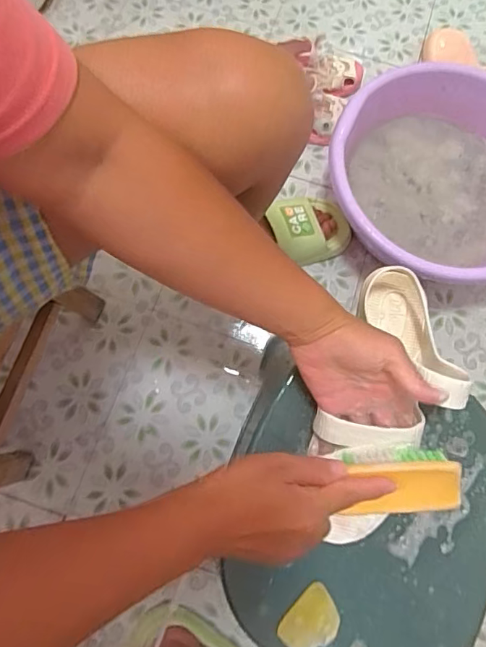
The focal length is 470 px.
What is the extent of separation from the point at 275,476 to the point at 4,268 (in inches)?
10.47

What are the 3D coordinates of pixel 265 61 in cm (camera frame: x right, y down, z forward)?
(1.6, -18.6, 30.1)

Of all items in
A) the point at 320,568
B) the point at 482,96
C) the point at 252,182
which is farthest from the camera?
the point at 482,96

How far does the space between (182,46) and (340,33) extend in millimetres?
745

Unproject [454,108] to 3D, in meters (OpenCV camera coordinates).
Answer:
(0.360, -0.369, 0.720)

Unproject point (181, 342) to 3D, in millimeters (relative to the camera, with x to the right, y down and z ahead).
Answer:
(-92, 16, 779)

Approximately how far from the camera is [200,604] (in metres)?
0.730

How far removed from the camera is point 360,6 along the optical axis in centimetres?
87.5

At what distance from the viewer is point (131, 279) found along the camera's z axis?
0.790 meters

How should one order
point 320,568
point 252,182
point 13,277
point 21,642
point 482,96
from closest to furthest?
point 21,642, point 252,182, point 13,277, point 320,568, point 482,96

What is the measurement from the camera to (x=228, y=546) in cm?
36.0

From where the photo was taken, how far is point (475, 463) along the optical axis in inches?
18.42

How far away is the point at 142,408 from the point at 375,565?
412mm

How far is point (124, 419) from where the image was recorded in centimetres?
76.4

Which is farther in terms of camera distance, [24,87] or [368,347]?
[368,347]

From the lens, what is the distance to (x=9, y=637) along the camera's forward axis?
0.909 feet

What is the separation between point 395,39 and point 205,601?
1.017 m

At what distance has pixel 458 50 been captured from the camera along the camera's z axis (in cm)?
79.0

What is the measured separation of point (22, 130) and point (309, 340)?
0.828 feet

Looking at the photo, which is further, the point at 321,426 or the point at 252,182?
the point at 321,426

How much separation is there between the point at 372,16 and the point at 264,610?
1.006 meters

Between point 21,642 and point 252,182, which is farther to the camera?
point 252,182

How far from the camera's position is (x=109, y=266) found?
2.594 feet
